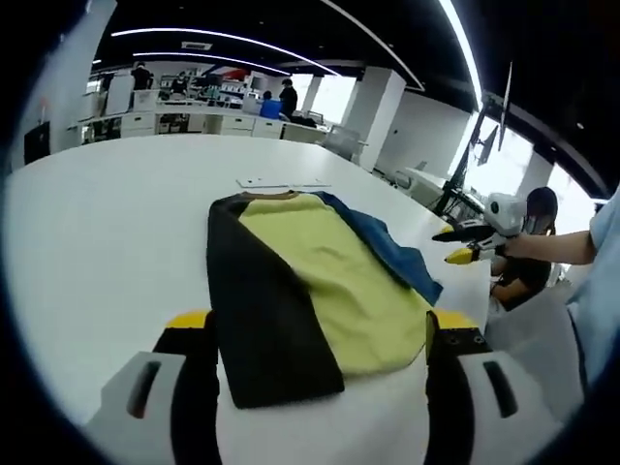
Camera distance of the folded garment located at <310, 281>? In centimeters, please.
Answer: 24.9 cm.
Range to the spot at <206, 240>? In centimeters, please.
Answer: 27.3 cm.
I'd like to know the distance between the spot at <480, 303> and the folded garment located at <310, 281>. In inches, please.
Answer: 15.8 in.
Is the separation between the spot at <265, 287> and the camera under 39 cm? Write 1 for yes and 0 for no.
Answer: 1
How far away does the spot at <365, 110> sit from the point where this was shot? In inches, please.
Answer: 151.2 in.
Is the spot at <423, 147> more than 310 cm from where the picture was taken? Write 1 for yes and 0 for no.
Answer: 1
